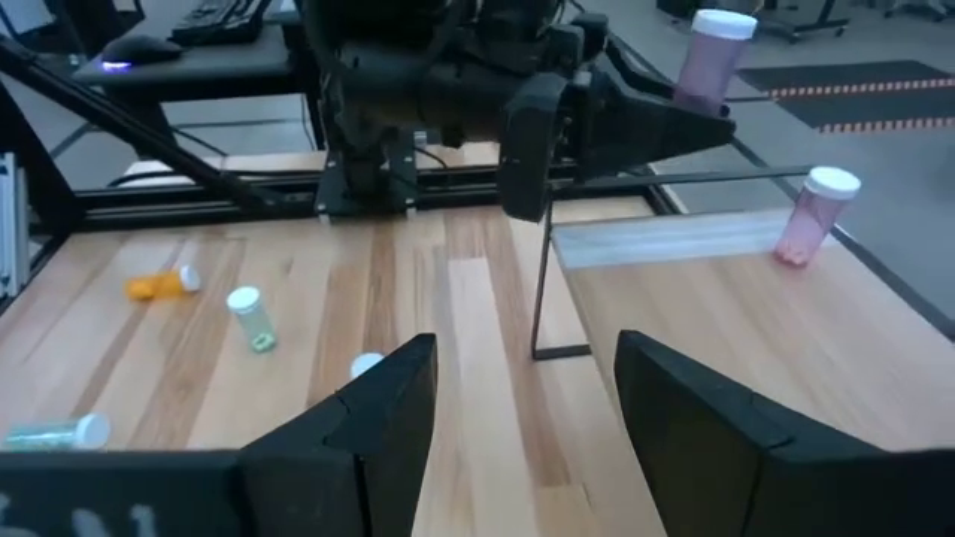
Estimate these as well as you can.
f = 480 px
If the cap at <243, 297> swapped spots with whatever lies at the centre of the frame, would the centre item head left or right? left
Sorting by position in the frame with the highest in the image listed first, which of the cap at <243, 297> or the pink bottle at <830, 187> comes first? the pink bottle
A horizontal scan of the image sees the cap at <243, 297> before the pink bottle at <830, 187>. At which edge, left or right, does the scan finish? right
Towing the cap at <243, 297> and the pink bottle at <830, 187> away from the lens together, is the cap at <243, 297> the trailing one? no
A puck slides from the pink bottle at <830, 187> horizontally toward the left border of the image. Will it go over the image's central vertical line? yes
